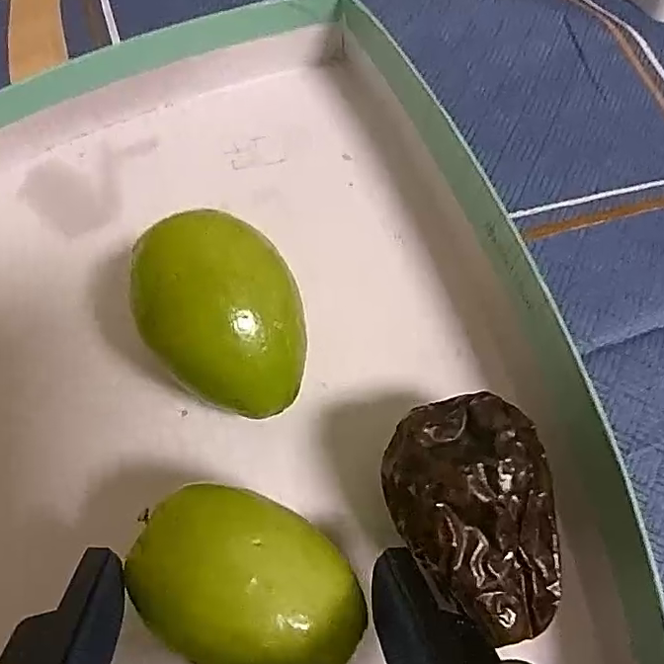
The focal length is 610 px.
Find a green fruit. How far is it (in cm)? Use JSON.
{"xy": [232, 577], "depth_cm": 10.7}
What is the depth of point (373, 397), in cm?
14.9
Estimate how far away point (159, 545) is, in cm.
11.3
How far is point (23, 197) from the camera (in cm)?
19.1
